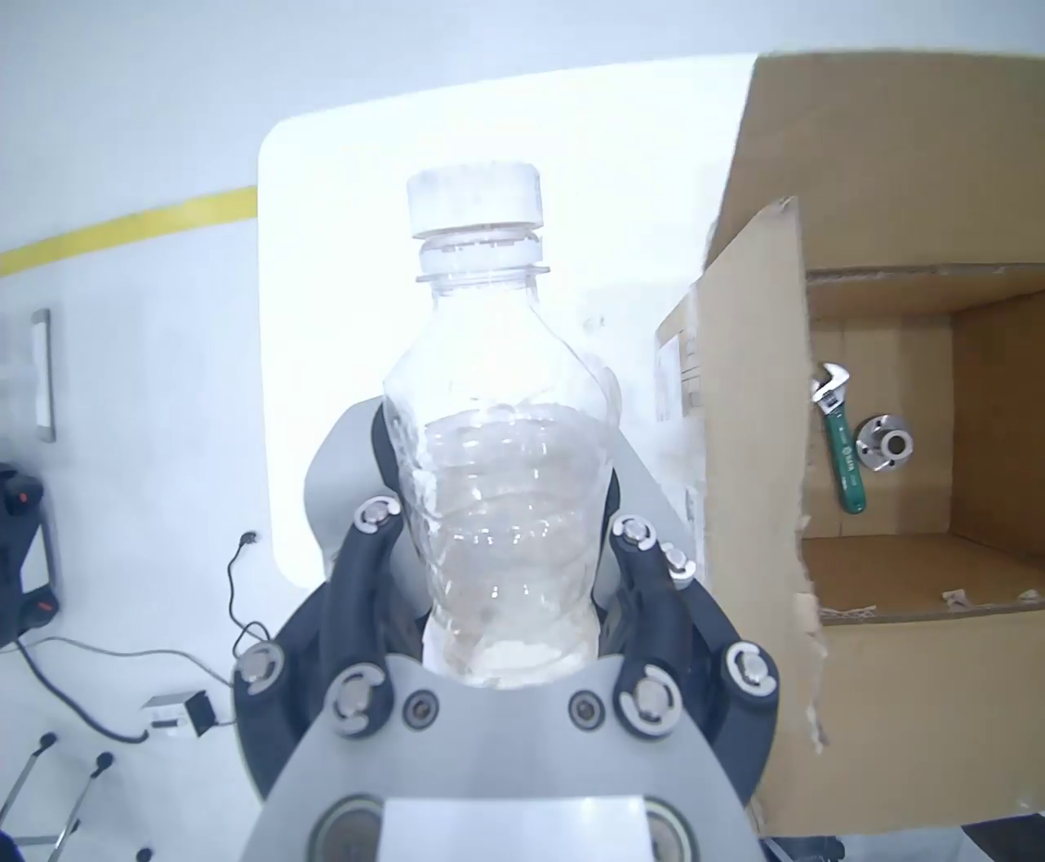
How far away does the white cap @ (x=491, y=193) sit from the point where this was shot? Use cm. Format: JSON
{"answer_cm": 8.4}
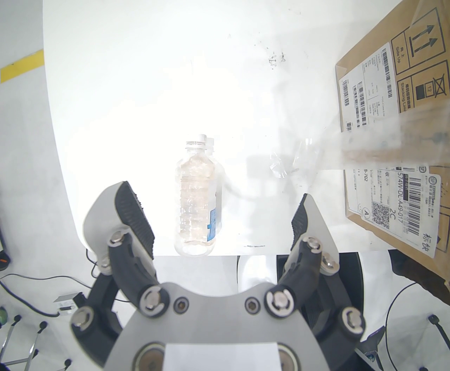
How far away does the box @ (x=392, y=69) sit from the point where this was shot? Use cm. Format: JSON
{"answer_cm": 14.2}
